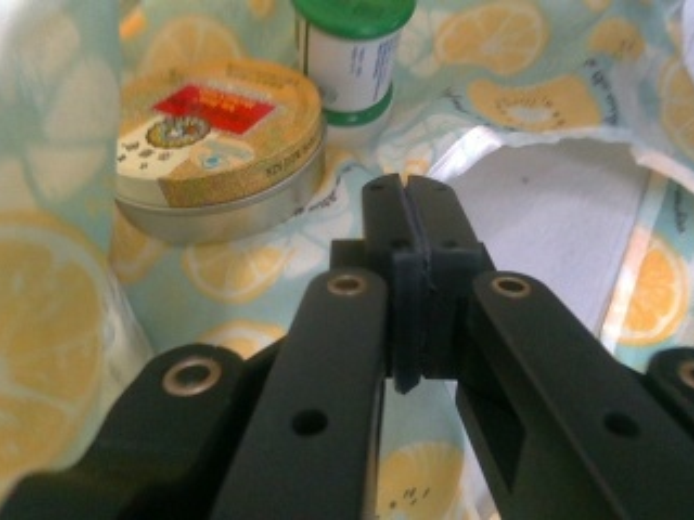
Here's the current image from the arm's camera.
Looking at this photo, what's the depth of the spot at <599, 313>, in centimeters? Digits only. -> 17.2
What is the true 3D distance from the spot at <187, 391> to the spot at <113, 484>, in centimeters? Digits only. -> 1.6
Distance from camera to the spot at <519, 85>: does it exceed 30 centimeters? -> No.
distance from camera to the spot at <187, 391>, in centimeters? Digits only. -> 5.8
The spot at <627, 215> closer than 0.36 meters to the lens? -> Yes.
